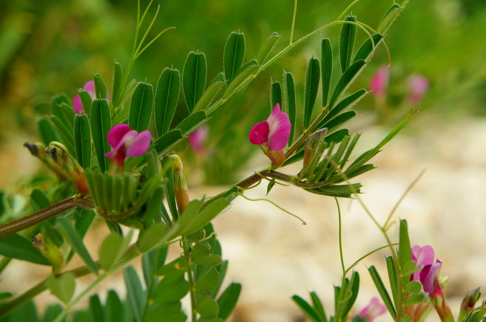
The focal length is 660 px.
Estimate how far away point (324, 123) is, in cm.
17.7
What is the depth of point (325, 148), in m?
0.165
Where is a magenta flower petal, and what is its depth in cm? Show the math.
Location: (278, 129)
Edge pixels: (277, 150), (279, 104)
Size in the image = √((279 - 277)² + (150 - 104)²) = 46 px
Actual size ≈ 1.2 cm
Distance = focal length · actual size / size in the image = 660 · 1.2 / 46 = 17.2 cm
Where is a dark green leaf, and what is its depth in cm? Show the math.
Location: (100, 131)
Edge pixels: (98, 99), (103, 171)
Size in the image = √((103 - 98)² + (171 - 99)²) = 72 px
Actual size ≈ 1.9 cm
Distance = focal length · actual size / size in the image = 660 · 1.9 / 72 = 17.4 cm
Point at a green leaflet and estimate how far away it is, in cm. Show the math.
Location: (166, 99)
Edge pixels: (159, 137), (171, 68)
Size in the image = √((171 - 159)² + (137 - 68)²) = 70 px
Actual size ≈ 1.9 cm
Distance = focal length · actual size / size in the image = 660 · 1.9 / 70 = 17.9 cm
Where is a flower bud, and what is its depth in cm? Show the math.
Location: (179, 184)
Edge pixels: (175, 154), (183, 211)
Size in the image = √((183 - 175)² + (211 - 154)²) = 58 px
Actual size ≈ 1.5 cm
Distance = focal length · actual size / size in the image = 660 · 1.5 / 58 = 17.1 cm
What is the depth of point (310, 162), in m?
0.165
